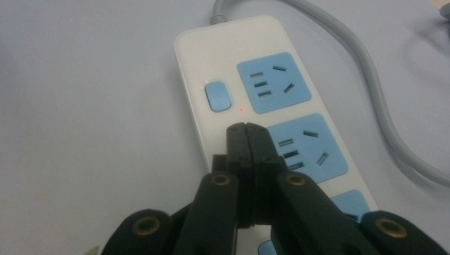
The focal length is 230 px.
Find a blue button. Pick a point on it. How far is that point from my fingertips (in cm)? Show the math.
Where the fingertips would meet: pixel (242, 140), depth ≈ 11.2 cm
Blue button: pixel (218, 96), depth ≈ 12.6 cm
Ahead = object depth − fingertip depth = 12.6 − 11.2 = 1.4 cm
Right of the fingertips ≈ -1.2 cm
Down from the fingertips ≈ -2.3 cm
Distance = √(ahead² + right² + down²) = √(1.4² + (-1.2)² + (-2.3)²) = 2.9 cm
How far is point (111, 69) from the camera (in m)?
0.163
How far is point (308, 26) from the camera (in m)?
0.187
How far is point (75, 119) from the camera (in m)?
0.148
